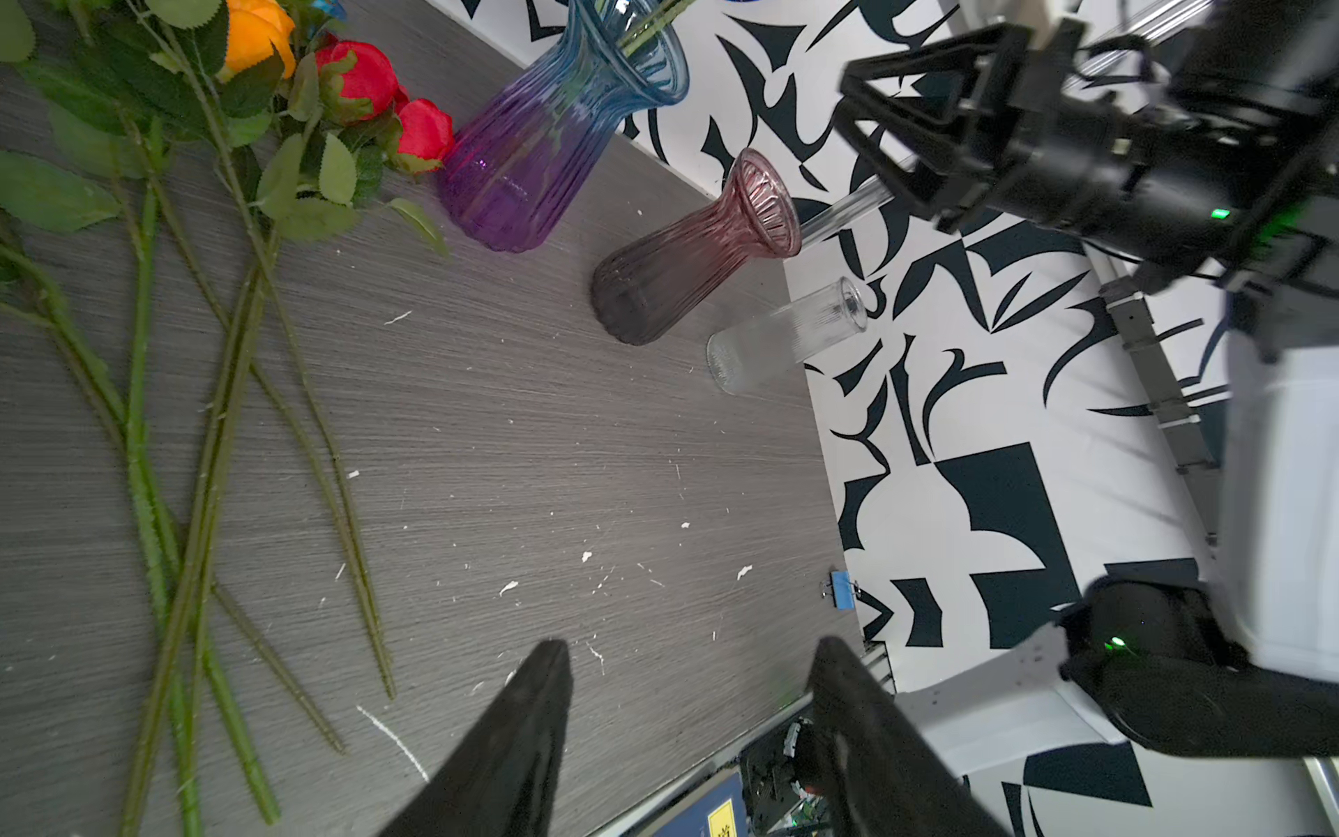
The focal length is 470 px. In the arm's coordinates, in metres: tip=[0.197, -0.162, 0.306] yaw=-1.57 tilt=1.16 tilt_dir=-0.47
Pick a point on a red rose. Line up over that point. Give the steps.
Red rose: at (360, 85)
Spot straight below the gripper: (321, 667)
Offset right in the image ≈ -0.096 m (measured in the arm's xy plane; from this camera angle, the point appears right of the landing spot)
Offset up in the image ≈ 0.351 m
Image right, in the arm's axes = (cos(yaw), sin(yaw)) = (cos(-1.57), sin(-1.57)) = (0.001, -1.000)
Image up, in the arm's axes = (-sin(yaw), cos(yaw)) = (1.000, 0.001)
Move = offset right × image right + offset up × image up = -0.096 × (0.001, -1.000) + 0.351 × (1.000, 0.001) = (0.351, 0.096) m
New position = tip + move = (0.197, -0.162) + (0.351, 0.096) = (0.548, -0.066) m
Distance to move = √(0.351² + 0.096²) = 0.364 m
Already lined up (within 0.02 m)? 0.364 ≥ 0.02, so no
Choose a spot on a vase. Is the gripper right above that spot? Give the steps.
Vase: at (527, 149)
Spot straight below the gripper: (321, 667)
Offset right in the image ≈ 0.008 m
Offset up in the image ≈ 0.331 m
Image right, in the arm's axes = (cos(yaw), sin(yaw)) = (cos(-1.57), sin(-1.57)) = (0.001, -1.000)
Image up, in the arm's axes = (-sin(yaw), cos(yaw)) = (1.000, 0.001)
Move = offset right × image right + offset up × image up = 0.008 × (0.001, -1.000) + 0.331 × (1.000, 0.001) = (0.331, -0.008) m
New position = tip + move = (0.197, -0.162) + (0.331, -0.008) = (0.528, -0.170) m
Distance to move = √(0.331² + (-0.008)²) = 0.331 m
Lined up (within 0.02 m)? 0.331 ≥ 0.02, so no
